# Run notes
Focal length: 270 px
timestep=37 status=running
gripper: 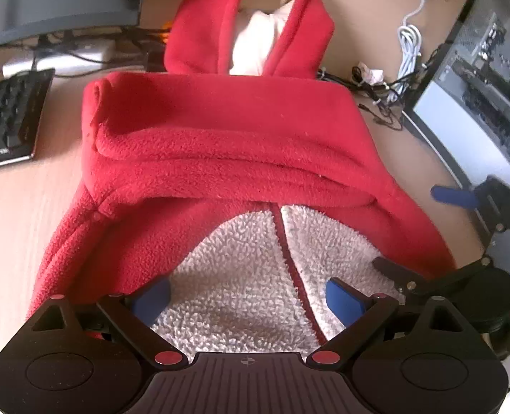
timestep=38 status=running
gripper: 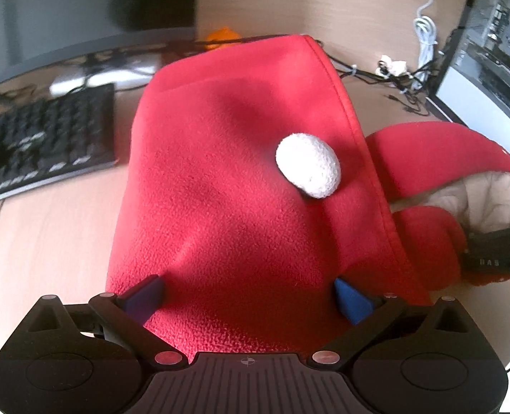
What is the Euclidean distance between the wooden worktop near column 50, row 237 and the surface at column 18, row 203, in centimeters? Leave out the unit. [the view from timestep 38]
7

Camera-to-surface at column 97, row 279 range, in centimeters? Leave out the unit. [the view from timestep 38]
17

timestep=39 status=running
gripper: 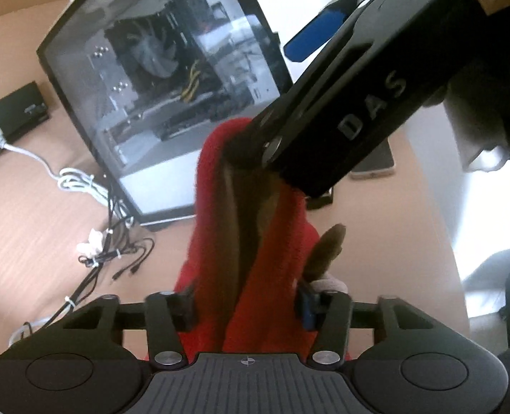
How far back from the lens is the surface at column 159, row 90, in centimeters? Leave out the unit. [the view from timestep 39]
32

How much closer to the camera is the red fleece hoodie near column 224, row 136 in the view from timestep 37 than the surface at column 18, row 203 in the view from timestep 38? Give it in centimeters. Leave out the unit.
4

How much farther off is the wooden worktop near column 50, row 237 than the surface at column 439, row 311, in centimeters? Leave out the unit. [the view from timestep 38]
11

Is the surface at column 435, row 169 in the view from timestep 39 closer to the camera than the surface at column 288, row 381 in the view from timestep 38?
No

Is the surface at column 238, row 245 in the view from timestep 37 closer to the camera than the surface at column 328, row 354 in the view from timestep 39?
No

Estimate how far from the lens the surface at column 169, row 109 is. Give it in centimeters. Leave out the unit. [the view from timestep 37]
17

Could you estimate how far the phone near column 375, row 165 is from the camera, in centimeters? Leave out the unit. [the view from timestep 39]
36

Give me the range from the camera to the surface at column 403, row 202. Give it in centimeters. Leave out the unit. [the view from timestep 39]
29

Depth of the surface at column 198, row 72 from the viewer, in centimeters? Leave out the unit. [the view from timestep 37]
24

